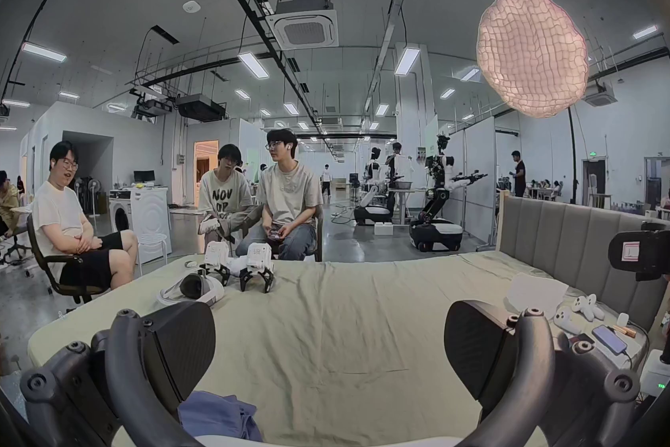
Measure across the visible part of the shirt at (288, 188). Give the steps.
True size ≈ 43.1 cm
Opposite edges: (265, 203), (314, 173)
Size in the image = √((314 - 265)² + (203 - 173)²) = 57 px
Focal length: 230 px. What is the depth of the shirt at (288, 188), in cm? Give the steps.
Distance from the camera = focal length × true size / size in the image = 230 × 43.1 / 57 = 173.9 cm
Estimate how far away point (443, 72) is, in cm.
607.3
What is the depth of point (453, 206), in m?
3.804
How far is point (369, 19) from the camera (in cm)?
453.3
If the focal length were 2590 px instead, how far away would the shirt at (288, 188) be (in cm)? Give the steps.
Distance from the camera = focal length × true size / size in the image = 2590 × 43.1 / 57 = 1958.4 cm
